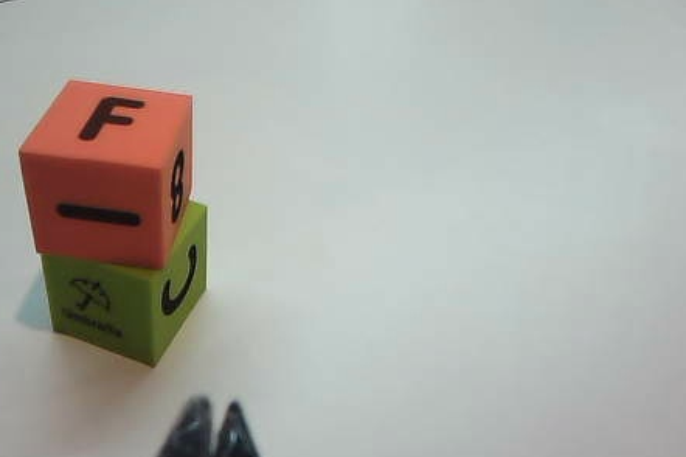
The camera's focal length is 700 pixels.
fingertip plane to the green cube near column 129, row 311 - 15.1 cm
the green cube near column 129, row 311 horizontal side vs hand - left
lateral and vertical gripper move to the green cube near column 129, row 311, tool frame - 5.5 cm left; 11.6 cm down
